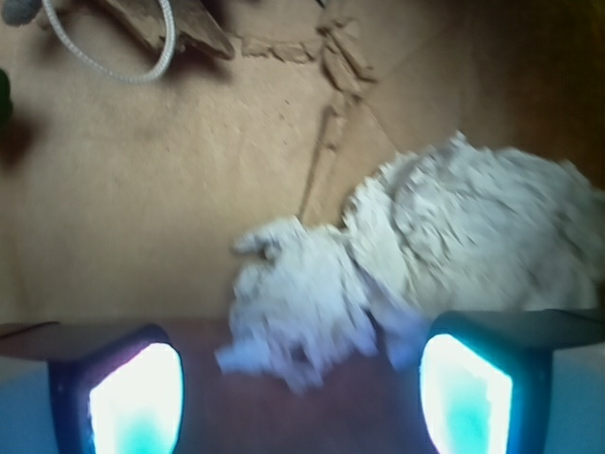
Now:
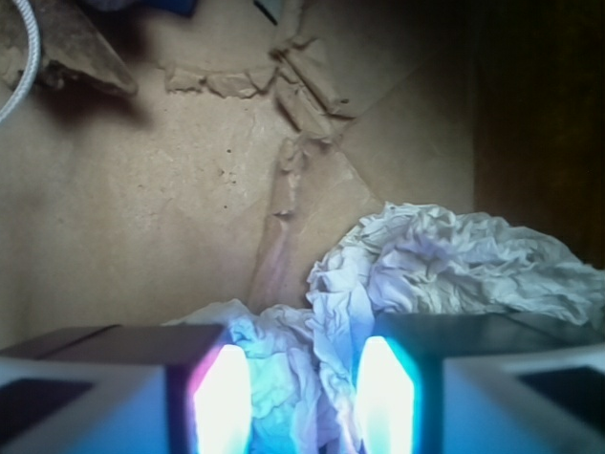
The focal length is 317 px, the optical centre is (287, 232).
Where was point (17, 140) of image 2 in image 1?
[132, 87]
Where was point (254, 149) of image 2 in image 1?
[305, 101]
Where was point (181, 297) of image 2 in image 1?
[253, 207]
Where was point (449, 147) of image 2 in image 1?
[445, 106]
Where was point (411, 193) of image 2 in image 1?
[414, 138]
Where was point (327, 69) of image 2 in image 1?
[359, 42]
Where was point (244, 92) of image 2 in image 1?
[299, 58]
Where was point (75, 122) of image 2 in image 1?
[176, 76]
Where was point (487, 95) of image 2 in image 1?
[476, 66]
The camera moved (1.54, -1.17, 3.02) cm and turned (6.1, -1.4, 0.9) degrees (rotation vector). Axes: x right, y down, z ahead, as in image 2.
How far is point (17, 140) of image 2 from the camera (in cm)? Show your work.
In image 1: (132, 87)
Lens distortion: too large to triangulate
Estimated depth ≈ 6.4 cm
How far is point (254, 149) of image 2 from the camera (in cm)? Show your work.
In image 1: (305, 101)
Lens distortion: small
With the camera's turn undone = (305, 101) rotated by (-6.1, 1.4, -0.9) degrees = (310, 139)
Parallax in x = 310 - 254 = 56 px
Pixels from centre = 310 - 287 = 23 px
Depth = (focal length × move right - pixels from centre × move ahead) / parallax = (317 × 1.54 - 23 × 3.02) / 56 = (488.18 - 69.46) / 56 = 418.72 / 56 = 7.5 cm
